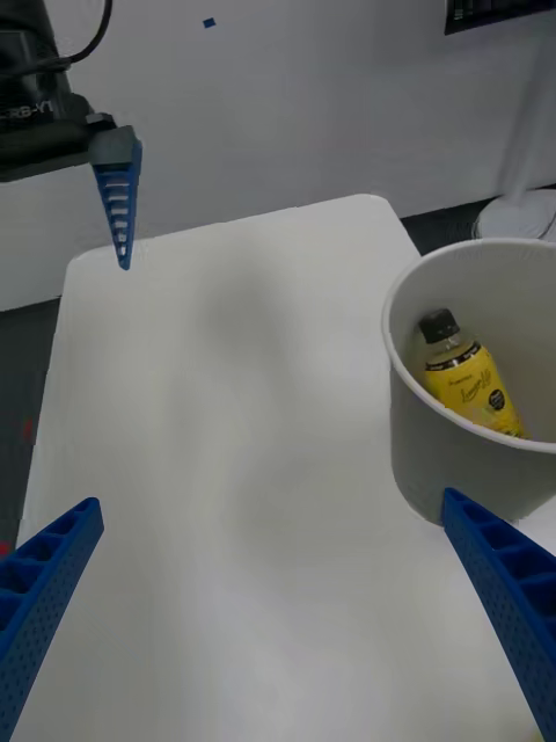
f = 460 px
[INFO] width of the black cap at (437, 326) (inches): 1.2
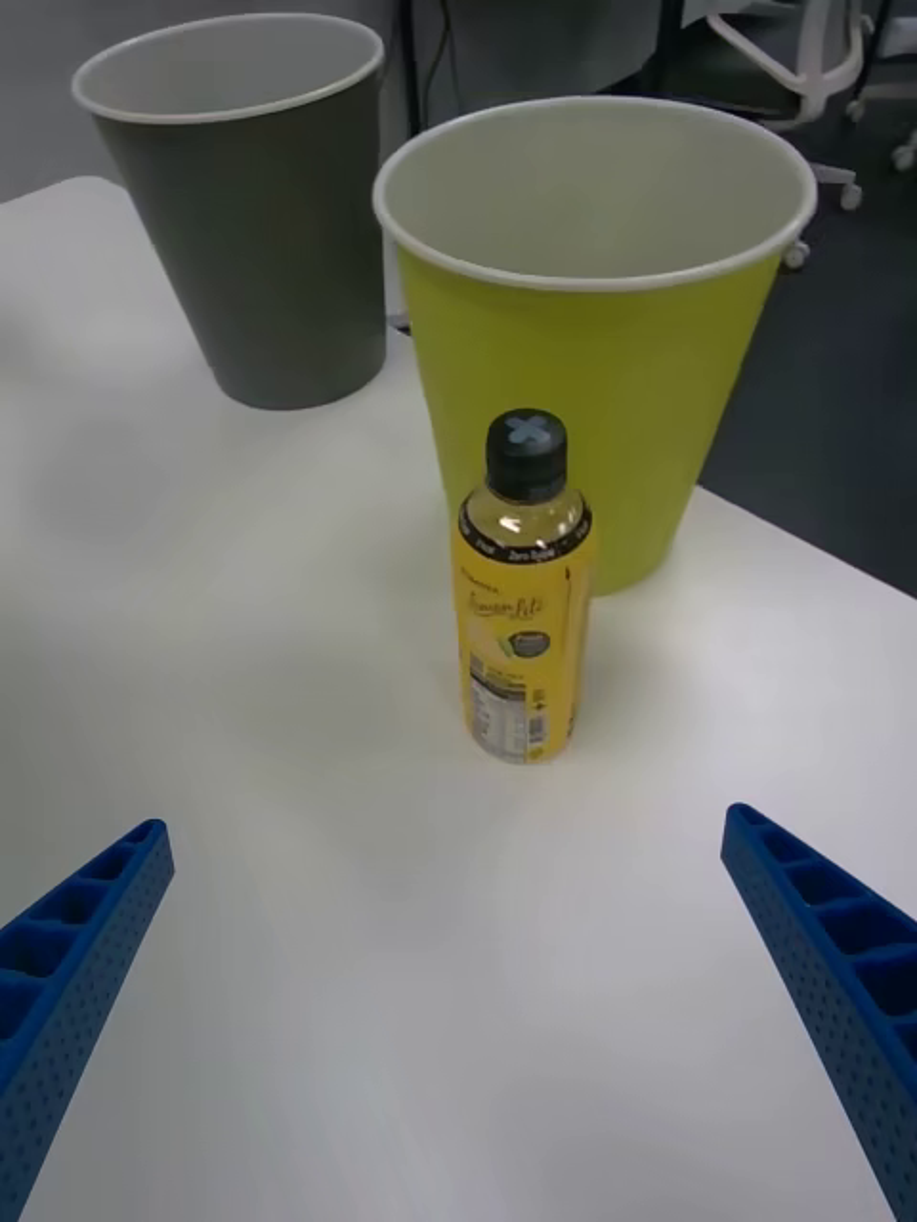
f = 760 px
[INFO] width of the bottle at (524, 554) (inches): 2.3
